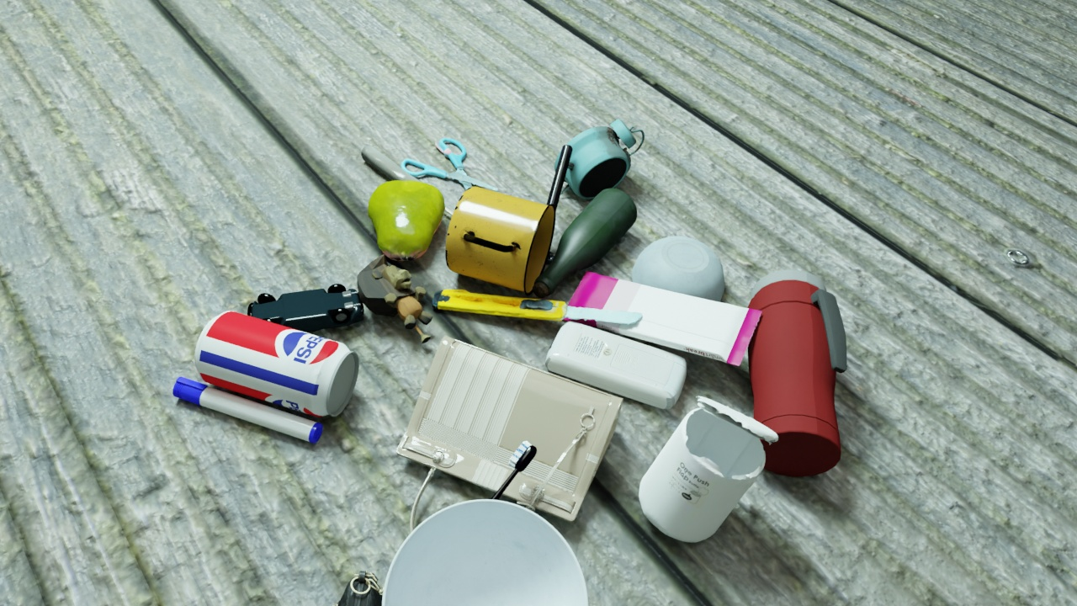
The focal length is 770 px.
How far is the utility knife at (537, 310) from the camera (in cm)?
80.7
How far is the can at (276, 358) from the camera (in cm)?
71.1
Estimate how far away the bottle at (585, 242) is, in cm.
86.7
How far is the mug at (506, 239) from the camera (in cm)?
81.9
